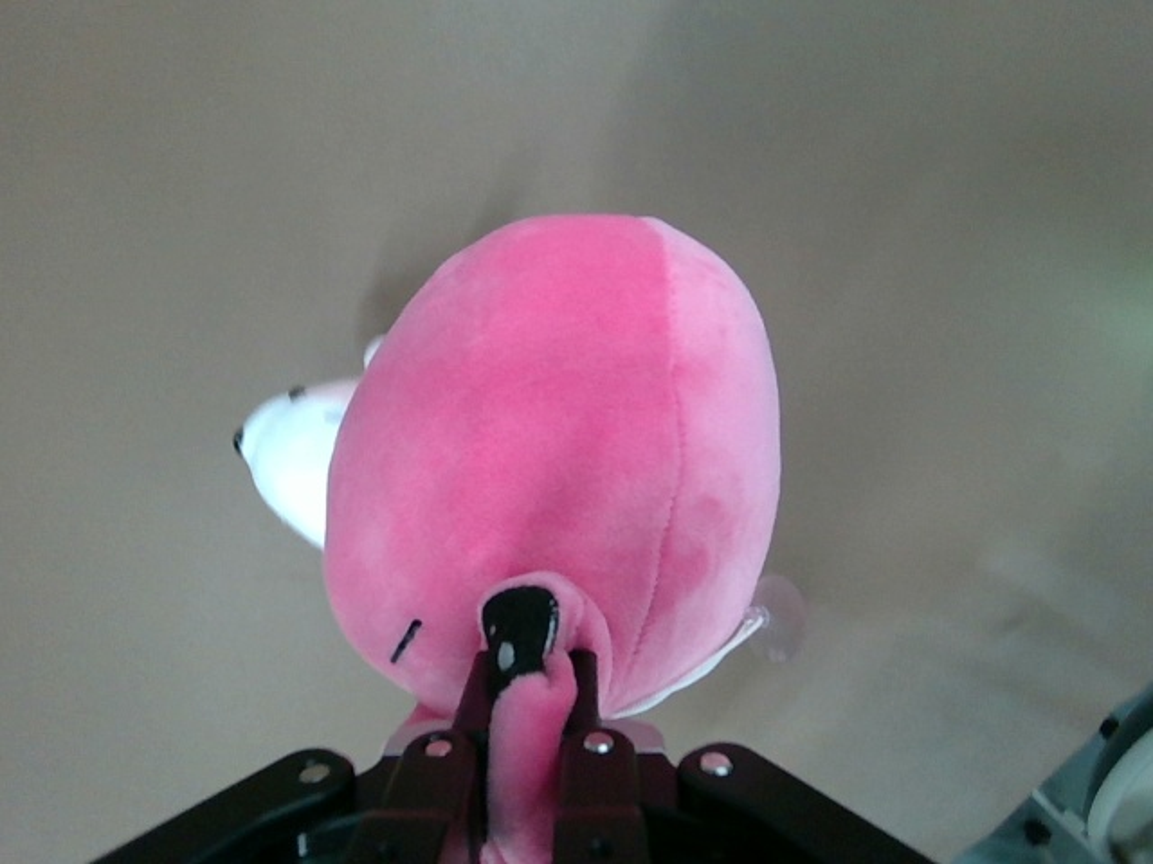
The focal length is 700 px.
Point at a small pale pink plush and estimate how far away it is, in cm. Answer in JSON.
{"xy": [559, 427], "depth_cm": 18.1}
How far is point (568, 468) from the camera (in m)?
0.178
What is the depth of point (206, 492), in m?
0.572
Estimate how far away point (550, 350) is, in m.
0.193
